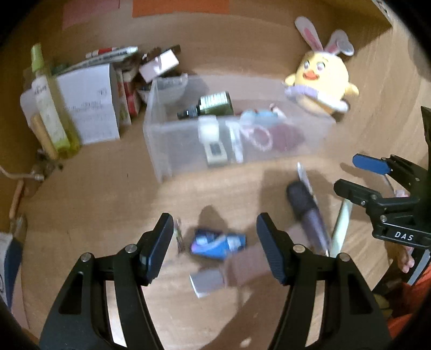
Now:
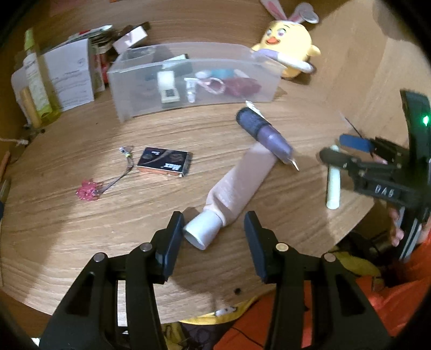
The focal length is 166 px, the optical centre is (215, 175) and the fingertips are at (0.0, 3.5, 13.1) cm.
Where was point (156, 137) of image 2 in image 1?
[203, 210]
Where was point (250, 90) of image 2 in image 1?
[296, 141]
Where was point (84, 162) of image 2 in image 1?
[119, 231]
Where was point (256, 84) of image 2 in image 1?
[301, 133]
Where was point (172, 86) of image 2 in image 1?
[217, 140]
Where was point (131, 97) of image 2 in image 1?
[170, 151]
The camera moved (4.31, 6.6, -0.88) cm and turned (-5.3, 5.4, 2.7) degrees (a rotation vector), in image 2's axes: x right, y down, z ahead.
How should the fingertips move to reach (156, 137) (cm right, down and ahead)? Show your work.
Match in image 1: (203, 210)
Lens distortion: small
Corrected for the turn = (203, 210) rotated by (5.3, -5.4, -2.7) degrees = (189, 195)
Shift in y = 195 - 137 = 58 px
Pixels from centre = 195 - 175 = 20 px
Depth = (focal length * move down - pixels from centre * move ahead) / shift = (166 * 6.6 - 20 * (-0.88)) / 58 = (1095.6 - (-17.6)) / 58 = 1113.2 / 58 = 19.2 cm
Right of the camera: about -7.3 cm
Down from the camera: about -4.6 cm
From the fingertips = (right, down, depth) - fingertips = (-7.3, -4.6, 19.2) - (0.0, 3.5, 13.1) = (-7.3, -8.1, 6.1) cm
Between the fingers? no
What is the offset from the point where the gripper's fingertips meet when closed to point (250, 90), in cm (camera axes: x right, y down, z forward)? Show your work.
Match in image 1: (296, 141)
Lens distortion: too large to triangulate
Estimated depth: about 23.2 cm
Right of the camera: about 5.6 cm
Down from the camera: about -13.4 cm
From the fingertips = (right, down, depth) - fingertips = (5.6, -13.4, 23.2) - (0.0, 3.5, 13.1) = (5.6, -16.9, 10.1) cm
Between the fingers? no
